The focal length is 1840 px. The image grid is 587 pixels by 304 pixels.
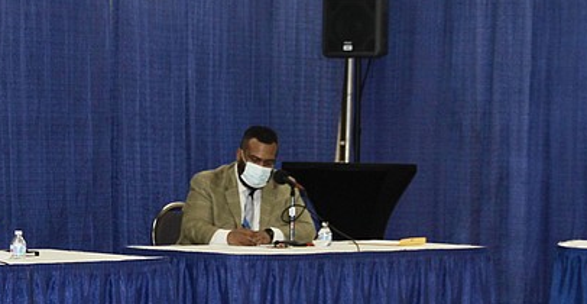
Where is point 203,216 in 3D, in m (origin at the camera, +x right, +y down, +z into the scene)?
(-0.41, 0.29, 8.35)

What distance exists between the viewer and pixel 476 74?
1168 cm

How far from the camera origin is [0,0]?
9.51 m

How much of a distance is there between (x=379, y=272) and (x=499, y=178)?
3516mm

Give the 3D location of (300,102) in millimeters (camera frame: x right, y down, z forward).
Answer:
(41, -311, 11472)

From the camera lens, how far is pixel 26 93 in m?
9.64

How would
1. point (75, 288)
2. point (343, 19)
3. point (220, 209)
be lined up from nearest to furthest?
point (75, 288)
point (220, 209)
point (343, 19)

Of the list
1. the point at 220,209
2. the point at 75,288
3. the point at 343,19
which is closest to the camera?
the point at 75,288

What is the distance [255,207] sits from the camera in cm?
851

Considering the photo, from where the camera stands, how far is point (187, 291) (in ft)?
25.4

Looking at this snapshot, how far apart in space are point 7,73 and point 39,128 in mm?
366

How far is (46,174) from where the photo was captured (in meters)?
9.78

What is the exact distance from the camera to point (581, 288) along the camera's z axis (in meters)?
8.93

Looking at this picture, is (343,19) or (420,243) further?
(343,19)

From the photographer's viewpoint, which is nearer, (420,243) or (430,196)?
(420,243)

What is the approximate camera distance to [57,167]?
983 centimetres

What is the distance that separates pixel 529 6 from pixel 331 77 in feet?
4.41

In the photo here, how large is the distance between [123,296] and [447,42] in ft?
16.7

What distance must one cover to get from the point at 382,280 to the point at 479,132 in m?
3.60

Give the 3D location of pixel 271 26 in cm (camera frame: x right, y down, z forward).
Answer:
(-14, -76, 1124)

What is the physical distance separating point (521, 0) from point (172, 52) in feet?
7.76

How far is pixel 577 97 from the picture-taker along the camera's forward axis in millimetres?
11287

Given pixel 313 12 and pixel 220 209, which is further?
pixel 313 12
